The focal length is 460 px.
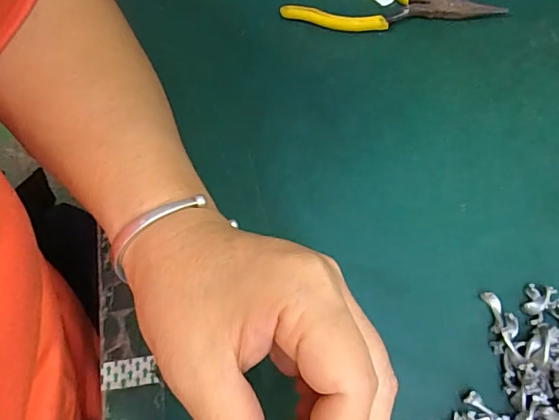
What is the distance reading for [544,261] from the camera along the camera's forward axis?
243 mm

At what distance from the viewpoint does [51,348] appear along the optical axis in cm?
23.8

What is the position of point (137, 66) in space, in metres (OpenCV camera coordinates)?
(-0.074, -0.075, 0.239)

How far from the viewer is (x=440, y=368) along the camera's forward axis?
0.227 meters

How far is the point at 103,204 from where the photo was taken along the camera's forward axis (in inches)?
7.87

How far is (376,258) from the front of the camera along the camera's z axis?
0.809 ft

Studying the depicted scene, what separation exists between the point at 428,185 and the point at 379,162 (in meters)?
0.031

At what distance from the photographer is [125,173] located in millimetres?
198

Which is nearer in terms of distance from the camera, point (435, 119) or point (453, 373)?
point (453, 373)

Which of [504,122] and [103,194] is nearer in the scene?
[103,194]

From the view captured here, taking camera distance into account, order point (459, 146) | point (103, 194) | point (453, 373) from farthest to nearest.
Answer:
point (459, 146), point (453, 373), point (103, 194)

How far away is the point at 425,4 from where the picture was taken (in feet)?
0.956

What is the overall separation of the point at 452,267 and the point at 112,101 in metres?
0.191

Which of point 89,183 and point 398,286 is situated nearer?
point 89,183

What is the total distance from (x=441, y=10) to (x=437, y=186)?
0.407 feet

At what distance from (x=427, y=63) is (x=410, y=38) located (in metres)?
0.022

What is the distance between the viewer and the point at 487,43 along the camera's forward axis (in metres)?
0.290

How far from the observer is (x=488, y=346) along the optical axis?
228 millimetres

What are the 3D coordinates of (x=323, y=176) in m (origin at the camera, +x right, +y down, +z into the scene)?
(0.026, -0.020, 0.266)

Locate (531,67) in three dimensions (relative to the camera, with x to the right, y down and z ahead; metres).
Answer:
(0.162, -0.091, 0.281)

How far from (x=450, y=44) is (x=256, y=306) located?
0.756 feet

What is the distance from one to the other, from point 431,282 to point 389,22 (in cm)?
16.8

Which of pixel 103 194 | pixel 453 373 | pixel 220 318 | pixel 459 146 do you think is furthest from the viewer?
pixel 459 146
